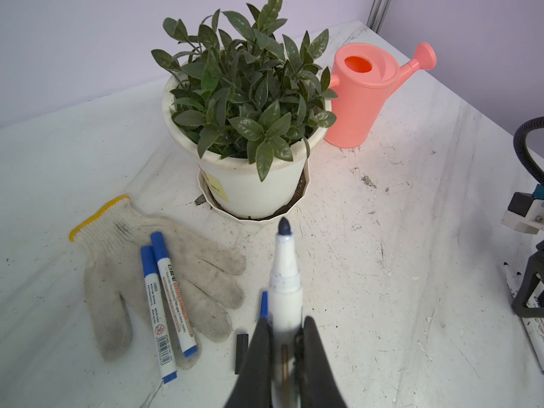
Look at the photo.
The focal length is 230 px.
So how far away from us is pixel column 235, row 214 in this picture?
From the viewpoint of this photo, pixel column 235, row 214 is 0.317 meters away.

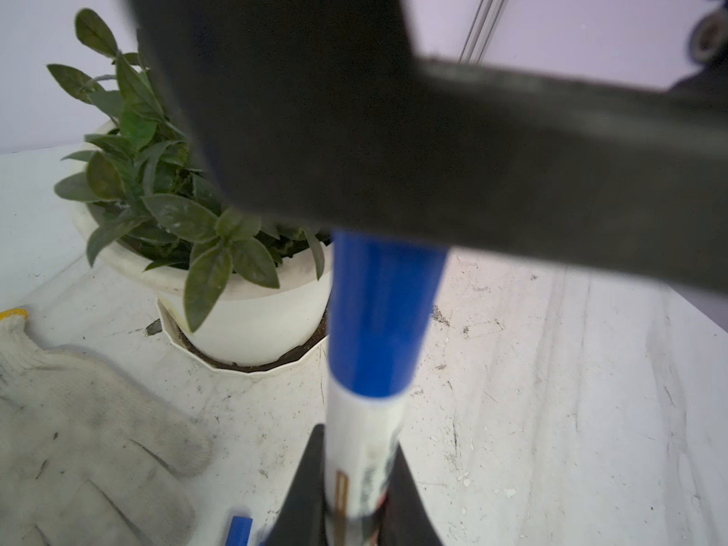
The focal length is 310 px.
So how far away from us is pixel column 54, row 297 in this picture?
From the viewpoint of this photo, pixel column 54, row 297 is 0.251 meters away.

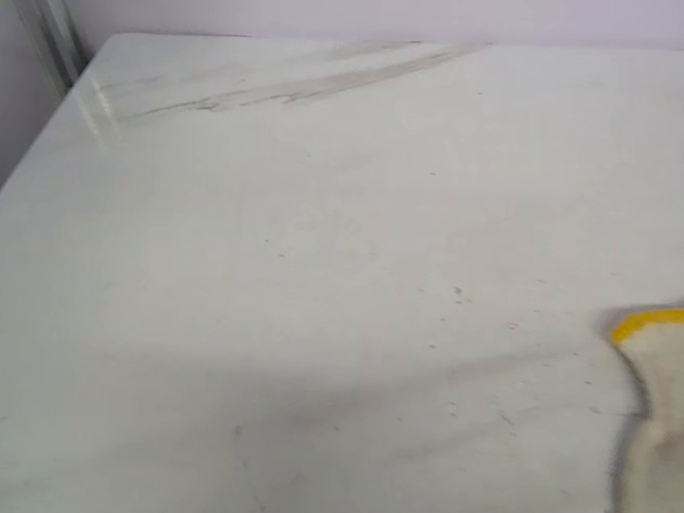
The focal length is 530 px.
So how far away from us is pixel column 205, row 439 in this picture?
From the viewpoint of this photo, pixel column 205, row 439 is 0.233 meters away.

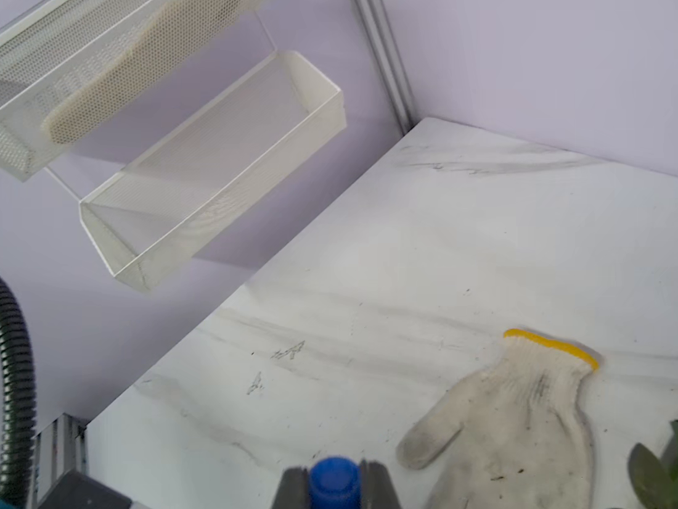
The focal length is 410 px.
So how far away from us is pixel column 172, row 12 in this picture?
From the viewpoint of this photo, pixel column 172, row 12 is 0.381 meters away.

